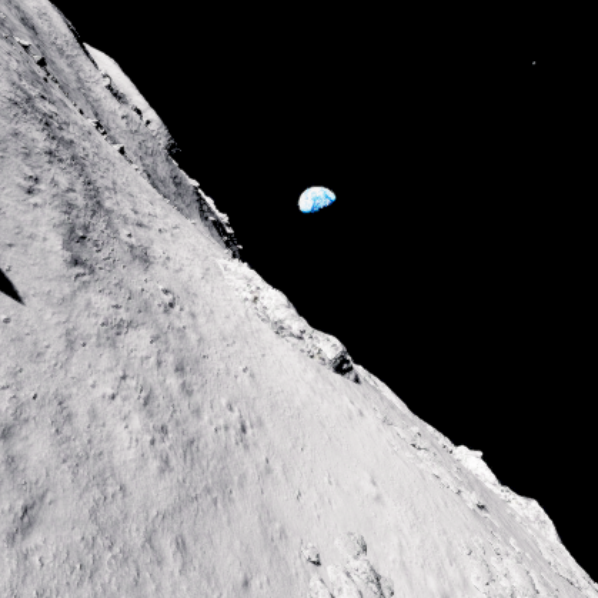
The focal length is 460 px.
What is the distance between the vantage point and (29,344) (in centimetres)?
1306

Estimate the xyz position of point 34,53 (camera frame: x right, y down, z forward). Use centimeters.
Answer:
(-4153, -3908, 7138)

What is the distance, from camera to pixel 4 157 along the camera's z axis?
751 inches

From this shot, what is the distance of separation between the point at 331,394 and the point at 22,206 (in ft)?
70.3

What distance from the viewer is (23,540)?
912 centimetres

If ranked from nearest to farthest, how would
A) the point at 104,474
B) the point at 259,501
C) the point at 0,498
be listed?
the point at 0,498, the point at 104,474, the point at 259,501

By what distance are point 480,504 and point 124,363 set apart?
84.8 feet

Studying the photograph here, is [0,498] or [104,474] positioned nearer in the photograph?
[0,498]

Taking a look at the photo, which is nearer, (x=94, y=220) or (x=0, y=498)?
(x=0, y=498)

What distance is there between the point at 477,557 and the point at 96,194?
28.3 meters

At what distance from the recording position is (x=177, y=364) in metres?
19.7

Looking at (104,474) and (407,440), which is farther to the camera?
(407,440)

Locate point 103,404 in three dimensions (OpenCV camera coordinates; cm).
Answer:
(-547, 286, 1404)

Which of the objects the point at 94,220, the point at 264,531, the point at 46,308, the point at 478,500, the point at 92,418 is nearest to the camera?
the point at 92,418

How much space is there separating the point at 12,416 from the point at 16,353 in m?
2.08

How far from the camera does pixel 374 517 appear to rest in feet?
72.2

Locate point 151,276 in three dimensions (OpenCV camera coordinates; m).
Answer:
(-7.64, -1.38, 24.86)

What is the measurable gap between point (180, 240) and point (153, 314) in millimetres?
17971

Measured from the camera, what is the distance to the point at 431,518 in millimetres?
25578

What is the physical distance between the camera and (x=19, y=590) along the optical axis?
8.44m

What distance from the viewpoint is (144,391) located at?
16392 millimetres

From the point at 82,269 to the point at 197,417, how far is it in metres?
7.30

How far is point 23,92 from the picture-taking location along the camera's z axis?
28709mm
